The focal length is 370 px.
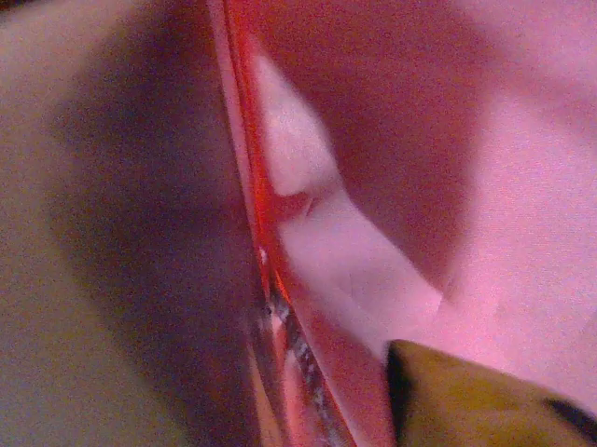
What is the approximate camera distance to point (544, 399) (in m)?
0.062

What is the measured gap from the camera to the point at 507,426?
57 millimetres

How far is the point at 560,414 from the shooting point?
5.8 cm
